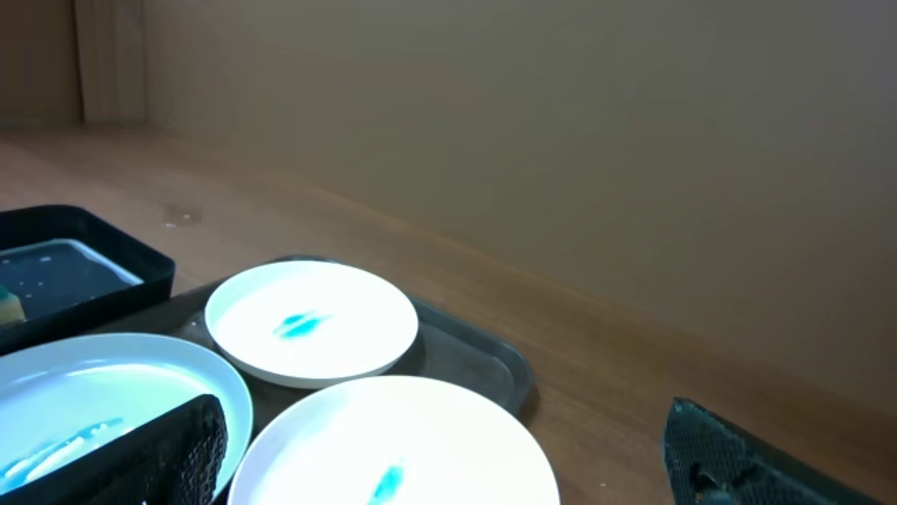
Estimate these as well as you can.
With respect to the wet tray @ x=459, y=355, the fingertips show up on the left side of the frame.
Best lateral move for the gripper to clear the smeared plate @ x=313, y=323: right.
